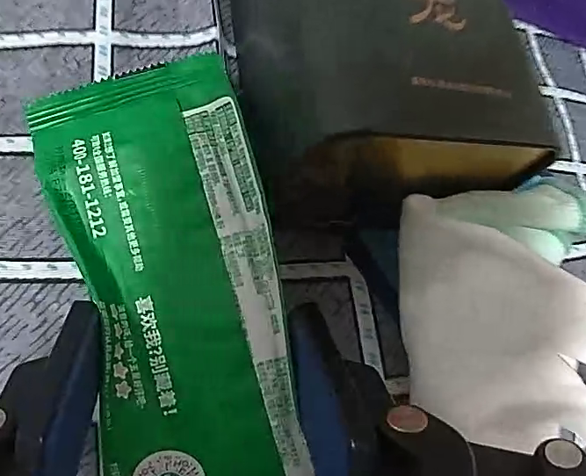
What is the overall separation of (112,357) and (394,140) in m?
0.08

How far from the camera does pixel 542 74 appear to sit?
0.24 meters

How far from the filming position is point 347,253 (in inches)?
6.80

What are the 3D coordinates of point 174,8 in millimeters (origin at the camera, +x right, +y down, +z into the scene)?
(-40, -81, 175)

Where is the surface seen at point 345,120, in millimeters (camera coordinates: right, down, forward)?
(12, -25, 114)

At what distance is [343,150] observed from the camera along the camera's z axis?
119 mm

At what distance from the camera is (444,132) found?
120 mm

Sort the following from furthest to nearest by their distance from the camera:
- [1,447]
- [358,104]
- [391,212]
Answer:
1. [391,212]
2. [358,104]
3. [1,447]

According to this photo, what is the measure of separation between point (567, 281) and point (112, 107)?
0.13 meters

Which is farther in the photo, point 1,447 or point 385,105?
point 385,105

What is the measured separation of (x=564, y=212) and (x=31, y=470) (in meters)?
0.15

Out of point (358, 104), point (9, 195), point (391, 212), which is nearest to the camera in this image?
point (358, 104)

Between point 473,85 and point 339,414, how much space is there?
0.287ft

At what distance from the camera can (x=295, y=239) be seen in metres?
0.17

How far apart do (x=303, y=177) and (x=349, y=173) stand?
11mm

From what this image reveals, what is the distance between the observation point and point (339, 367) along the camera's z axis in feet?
0.32

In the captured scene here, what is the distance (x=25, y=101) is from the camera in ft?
0.49

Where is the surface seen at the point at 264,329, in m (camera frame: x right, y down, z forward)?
(-0.006, 0.020, 0.118)

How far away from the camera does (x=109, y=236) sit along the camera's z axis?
0.12m

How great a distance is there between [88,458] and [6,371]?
31 millimetres

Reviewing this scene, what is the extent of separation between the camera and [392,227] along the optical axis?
0.585 ft

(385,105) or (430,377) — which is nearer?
(385,105)

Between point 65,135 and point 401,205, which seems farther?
point 401,205
